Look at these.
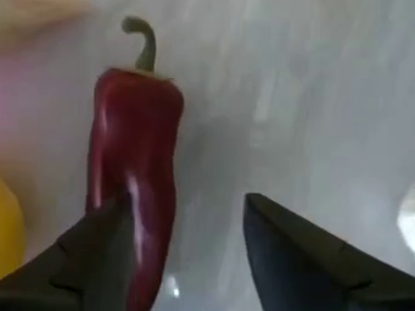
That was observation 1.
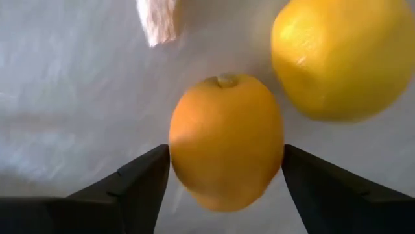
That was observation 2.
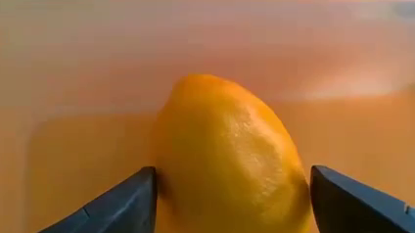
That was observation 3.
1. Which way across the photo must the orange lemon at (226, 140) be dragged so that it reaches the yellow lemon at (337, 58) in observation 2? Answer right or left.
right
